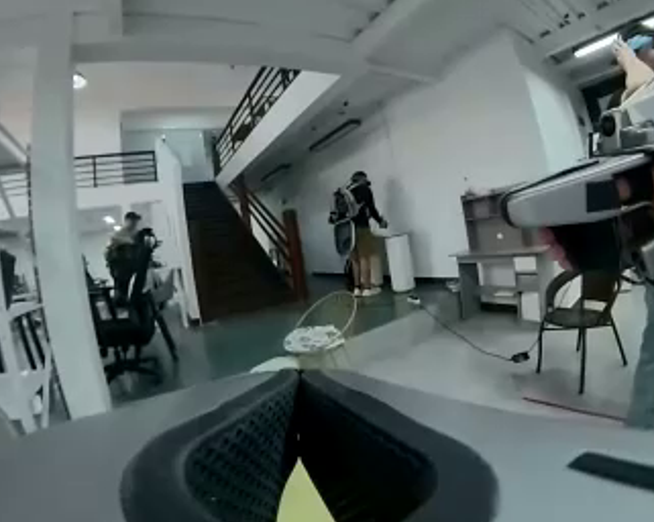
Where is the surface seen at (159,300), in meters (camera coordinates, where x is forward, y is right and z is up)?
(2.368, -1.389, -0.364)

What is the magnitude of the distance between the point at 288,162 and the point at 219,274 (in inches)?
100.88

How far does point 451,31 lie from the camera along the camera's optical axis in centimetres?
236.2

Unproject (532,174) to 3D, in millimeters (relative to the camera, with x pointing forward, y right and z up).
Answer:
(2567, 1958, 760)

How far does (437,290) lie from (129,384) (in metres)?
3.161

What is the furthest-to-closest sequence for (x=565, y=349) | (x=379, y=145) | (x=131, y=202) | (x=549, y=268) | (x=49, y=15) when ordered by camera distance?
(x=131, y=202)
(x=379, y=145)
(x=549, y=268)
(x=565, y=349)
(x=49, y=15)

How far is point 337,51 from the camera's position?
7.578ft

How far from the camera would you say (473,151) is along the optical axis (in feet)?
9.823

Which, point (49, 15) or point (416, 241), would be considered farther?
point (416, 241)

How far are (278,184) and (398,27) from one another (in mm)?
4031

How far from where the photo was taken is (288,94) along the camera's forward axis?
3.417 meters

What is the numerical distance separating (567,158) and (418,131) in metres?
1.706

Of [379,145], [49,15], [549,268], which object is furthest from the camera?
[379,145]

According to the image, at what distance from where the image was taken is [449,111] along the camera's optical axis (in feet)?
10.107

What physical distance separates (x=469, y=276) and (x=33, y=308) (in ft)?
11.837

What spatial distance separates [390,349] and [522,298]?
4.158 feet

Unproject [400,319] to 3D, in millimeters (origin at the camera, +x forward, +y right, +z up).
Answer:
(2758, 658, -527)

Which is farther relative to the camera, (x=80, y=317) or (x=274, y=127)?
(x=274, y=127)

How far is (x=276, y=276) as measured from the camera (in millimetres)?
4452

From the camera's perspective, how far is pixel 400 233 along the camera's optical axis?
408.1cm

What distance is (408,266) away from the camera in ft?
12.269

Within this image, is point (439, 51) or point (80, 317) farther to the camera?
point (439, 51)

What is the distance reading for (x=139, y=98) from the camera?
19.421 ft
